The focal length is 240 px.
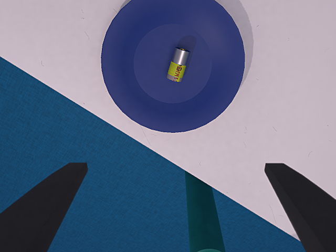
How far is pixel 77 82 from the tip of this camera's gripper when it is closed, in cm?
37.3

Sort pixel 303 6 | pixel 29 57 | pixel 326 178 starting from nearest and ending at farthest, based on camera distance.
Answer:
pixel 303 6
pixel 29 57
pixel 326 178

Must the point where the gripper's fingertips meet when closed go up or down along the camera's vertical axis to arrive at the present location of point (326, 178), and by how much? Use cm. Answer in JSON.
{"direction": "down", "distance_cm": 9.0}

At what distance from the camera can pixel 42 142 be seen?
1497mm

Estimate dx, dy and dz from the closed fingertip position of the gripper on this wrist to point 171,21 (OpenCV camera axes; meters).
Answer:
(0.002, -0.183, 0.269)

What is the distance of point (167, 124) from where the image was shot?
44.0cm

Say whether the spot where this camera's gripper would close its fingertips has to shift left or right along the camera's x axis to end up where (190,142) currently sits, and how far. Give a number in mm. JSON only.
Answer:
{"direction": "right", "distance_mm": 41}

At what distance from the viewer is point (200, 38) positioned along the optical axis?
391 millimetres

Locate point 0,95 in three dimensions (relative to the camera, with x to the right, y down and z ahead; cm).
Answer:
(-94.9, -17.4, 137.7)

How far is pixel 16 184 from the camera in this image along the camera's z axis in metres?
1.64

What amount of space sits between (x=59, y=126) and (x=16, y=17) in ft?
3.77

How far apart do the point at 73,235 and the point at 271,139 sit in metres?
1.82

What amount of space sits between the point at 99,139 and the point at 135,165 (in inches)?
11.03

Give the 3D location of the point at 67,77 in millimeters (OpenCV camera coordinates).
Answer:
(-177, -86, 428)

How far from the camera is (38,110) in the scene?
4.631 feet

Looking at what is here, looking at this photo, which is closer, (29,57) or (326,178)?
(29,57)

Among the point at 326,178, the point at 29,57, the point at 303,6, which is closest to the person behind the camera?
the point at 303,6

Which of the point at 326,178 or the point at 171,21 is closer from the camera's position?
the point at 171,21

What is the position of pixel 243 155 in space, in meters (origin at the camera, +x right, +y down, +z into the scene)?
(0.151, 0.058, 0.485)

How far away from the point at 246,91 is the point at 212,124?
0.280ft

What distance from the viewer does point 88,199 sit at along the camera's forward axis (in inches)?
66.08

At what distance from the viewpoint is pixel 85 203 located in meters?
1.70

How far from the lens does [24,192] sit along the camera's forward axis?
1670 millimetres

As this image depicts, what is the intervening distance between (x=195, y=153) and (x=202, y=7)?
10.39 inches

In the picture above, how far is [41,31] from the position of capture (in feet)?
1.30

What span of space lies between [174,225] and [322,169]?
144.0 cm

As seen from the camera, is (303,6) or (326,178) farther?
(326,178)
